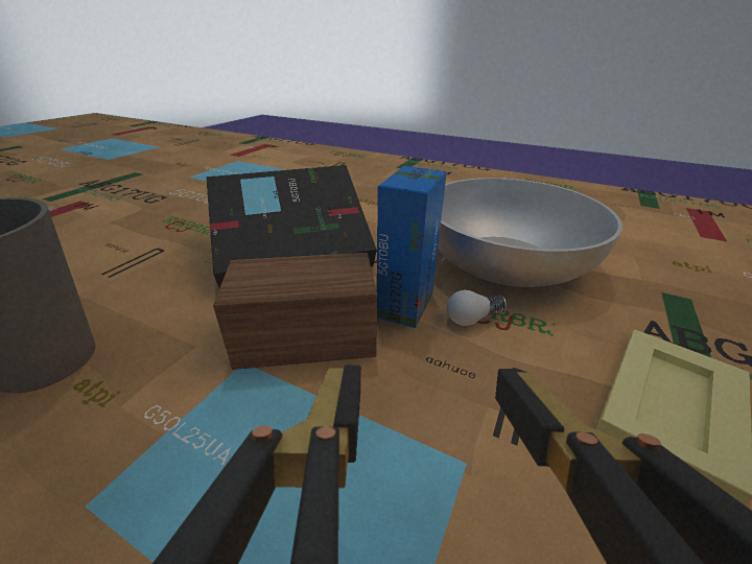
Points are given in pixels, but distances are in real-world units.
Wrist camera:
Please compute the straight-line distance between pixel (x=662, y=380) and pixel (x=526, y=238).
196 millimetres.
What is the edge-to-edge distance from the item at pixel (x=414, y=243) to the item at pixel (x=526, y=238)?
17 millimetres.
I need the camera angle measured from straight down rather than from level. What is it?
56 deg.
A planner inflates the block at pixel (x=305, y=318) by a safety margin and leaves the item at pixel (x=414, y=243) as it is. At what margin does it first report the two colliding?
6 millimetres.
